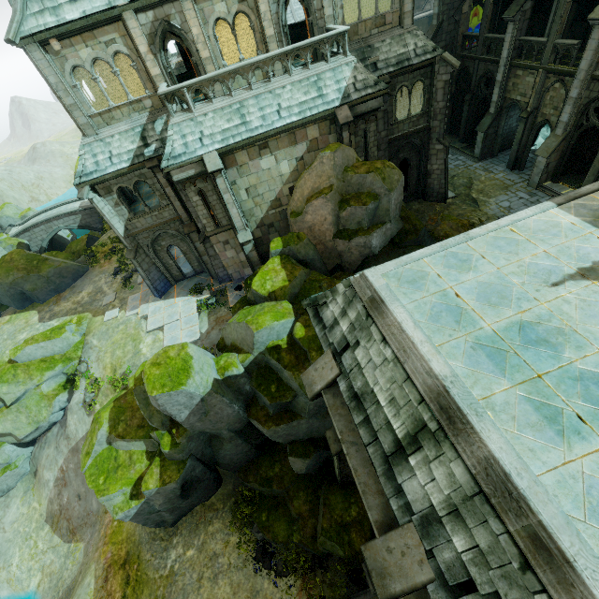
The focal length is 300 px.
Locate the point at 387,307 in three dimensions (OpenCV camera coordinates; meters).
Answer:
(1.67, 0.15, 5.67)

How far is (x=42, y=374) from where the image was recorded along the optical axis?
19.7 m

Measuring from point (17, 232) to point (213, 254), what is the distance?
109ft

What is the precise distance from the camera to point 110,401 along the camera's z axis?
49.8 feet

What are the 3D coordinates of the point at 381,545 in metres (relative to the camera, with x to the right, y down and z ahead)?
(1.33, 3.98, 4.85)

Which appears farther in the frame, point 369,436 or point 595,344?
point 369,436

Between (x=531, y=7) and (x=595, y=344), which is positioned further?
(x=531, y=7)

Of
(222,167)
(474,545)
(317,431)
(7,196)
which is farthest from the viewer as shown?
(7,196)

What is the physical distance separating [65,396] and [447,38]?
39.2m

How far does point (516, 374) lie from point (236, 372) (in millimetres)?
9781

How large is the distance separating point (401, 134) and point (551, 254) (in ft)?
54.7

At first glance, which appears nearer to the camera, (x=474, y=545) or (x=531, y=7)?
(x=474, y=545)

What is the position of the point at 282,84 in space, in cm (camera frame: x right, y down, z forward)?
(-84, -1038, 1447)

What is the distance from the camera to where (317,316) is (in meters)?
7.77

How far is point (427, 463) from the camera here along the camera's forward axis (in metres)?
4.61

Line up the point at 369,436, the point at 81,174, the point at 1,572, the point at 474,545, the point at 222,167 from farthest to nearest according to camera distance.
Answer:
the point at 1,572
the point at 81,174
the point at 222,167
the point at 369,436
the point at 474,545

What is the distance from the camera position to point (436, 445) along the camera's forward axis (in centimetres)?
449

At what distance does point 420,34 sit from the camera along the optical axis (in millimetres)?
16406

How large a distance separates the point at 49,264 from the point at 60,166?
61962mm

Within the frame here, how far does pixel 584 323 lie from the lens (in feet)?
15.3

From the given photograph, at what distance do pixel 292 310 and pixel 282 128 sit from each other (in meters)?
9.12

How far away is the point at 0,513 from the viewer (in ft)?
68.2

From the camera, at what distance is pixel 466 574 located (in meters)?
3.92
